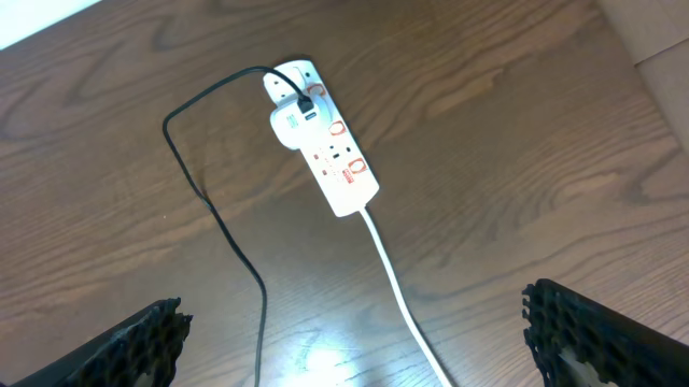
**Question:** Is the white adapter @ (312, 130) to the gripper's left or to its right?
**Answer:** left

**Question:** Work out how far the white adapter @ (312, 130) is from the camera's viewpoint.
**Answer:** ~40.5 cm

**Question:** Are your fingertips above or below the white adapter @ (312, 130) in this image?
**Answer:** below

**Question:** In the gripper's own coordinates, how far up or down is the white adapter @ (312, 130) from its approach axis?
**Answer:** down: 3.2 cm

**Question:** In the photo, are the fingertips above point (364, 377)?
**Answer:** yes

